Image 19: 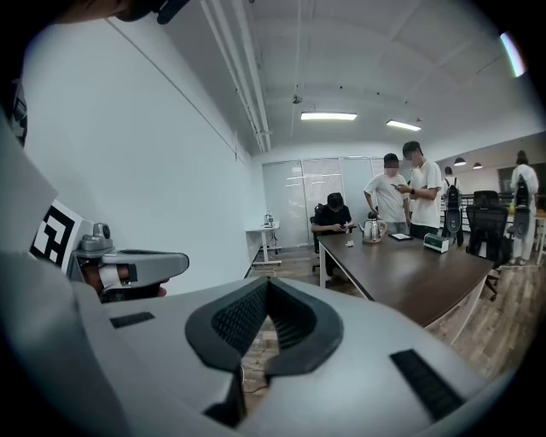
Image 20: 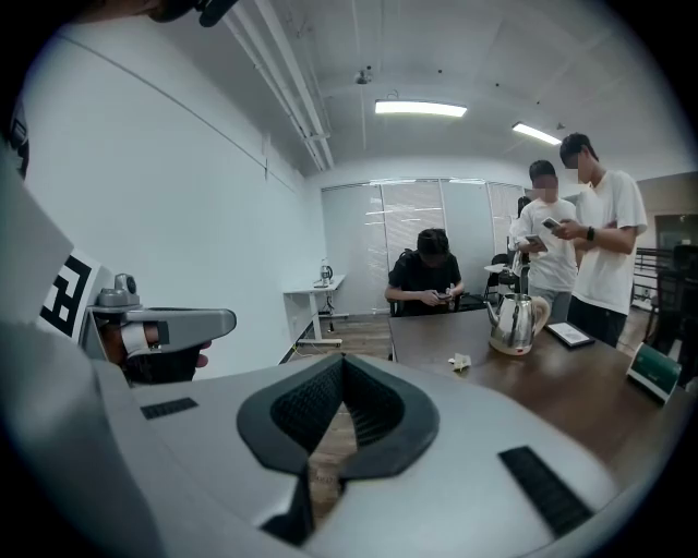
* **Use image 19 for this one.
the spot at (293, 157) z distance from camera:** 11.2 feet
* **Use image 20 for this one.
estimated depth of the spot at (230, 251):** 3.6 feet
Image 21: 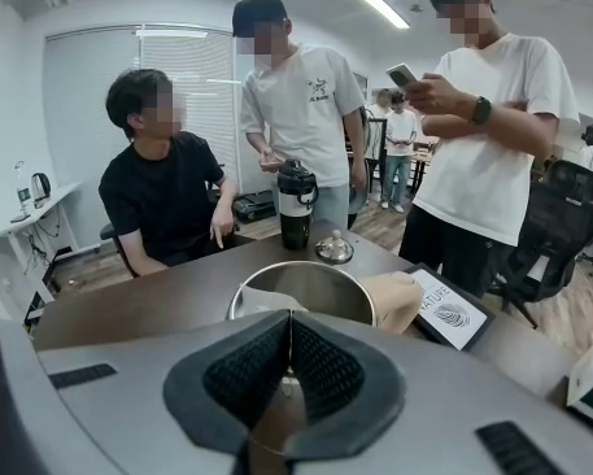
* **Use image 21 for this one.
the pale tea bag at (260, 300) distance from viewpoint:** 0.5 feet
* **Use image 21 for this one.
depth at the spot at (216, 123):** 6.9 feet
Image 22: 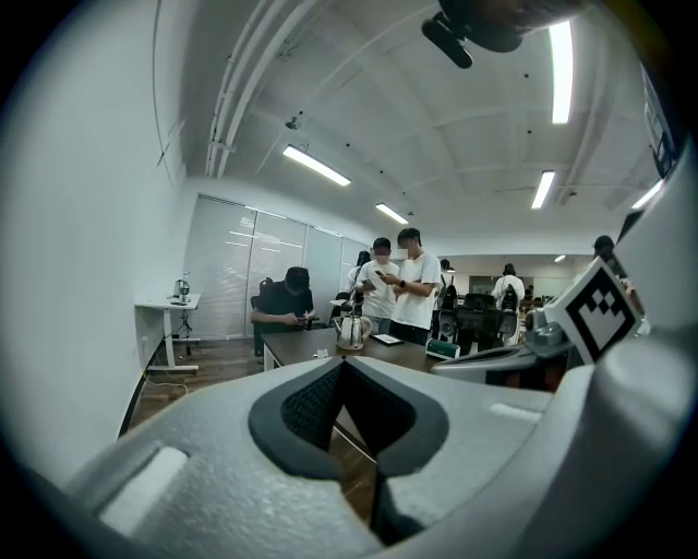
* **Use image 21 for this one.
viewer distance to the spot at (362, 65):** 10.4 feet
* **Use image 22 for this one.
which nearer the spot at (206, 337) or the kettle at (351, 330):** the kettle at (351, 330)
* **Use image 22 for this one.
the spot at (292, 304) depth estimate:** 4.7 feet
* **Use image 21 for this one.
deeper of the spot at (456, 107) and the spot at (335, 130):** the spot at (335, 130)
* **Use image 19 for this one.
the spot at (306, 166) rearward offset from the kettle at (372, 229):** 8.2 feet
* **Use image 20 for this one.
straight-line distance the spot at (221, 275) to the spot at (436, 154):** 12.5 feet
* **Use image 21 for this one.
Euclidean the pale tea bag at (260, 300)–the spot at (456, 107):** 1.8 feet
